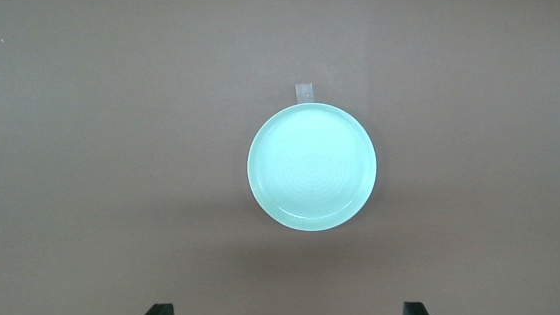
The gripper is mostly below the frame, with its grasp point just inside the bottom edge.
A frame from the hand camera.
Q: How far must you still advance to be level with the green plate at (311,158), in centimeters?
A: 41 cm
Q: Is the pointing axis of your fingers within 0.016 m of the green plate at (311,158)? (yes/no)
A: No
